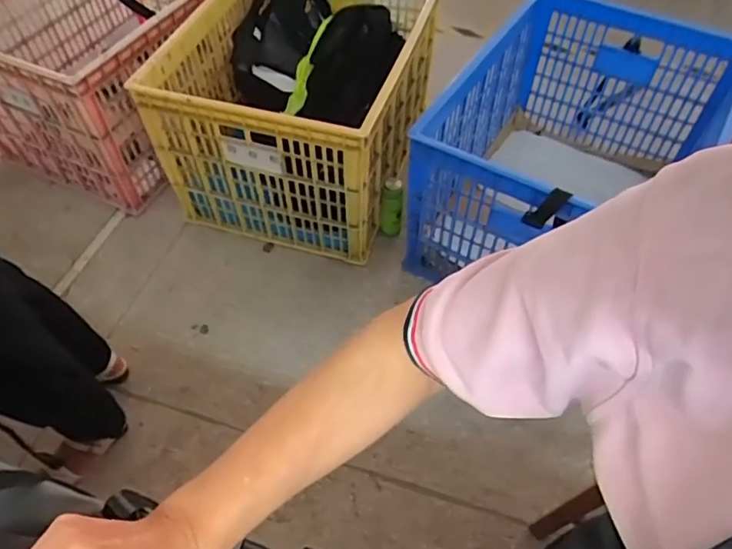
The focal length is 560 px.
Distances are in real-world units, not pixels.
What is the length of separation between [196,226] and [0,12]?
1362 millimetres

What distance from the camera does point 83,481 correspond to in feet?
4.35

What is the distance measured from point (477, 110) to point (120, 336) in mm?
1202

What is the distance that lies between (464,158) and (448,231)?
0.911 feet

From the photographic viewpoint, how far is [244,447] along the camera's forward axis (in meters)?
0.34

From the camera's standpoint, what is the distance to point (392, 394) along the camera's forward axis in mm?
371

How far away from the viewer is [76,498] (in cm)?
51.5

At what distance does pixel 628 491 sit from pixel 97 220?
2.06 metres

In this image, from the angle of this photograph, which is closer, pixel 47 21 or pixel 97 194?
pixel 97 194

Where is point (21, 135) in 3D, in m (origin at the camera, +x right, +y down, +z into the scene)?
(-1.289, -0.519, 2.085)

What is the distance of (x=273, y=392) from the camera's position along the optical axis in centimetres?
148.3

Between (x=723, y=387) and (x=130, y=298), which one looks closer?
(x=723, y=387)

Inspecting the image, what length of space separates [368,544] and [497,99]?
4.105 ft

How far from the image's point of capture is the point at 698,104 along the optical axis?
1633 mm

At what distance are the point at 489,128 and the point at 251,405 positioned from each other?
3.600 feet

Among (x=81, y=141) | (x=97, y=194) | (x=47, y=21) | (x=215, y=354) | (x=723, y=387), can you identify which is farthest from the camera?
(x=47, y=21)

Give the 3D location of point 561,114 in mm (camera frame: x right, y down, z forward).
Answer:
(643, -524, 1834)

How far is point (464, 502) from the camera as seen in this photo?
4.288ft

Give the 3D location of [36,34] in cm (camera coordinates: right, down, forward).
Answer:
(-141.4, -102.8, 239.3)

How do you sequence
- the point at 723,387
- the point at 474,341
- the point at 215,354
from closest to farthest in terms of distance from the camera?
the point at 723,387 → the point at 474,341 → the point at 215,354

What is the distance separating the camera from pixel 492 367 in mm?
312

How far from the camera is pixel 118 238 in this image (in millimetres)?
1883

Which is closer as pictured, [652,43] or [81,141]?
[652,43]
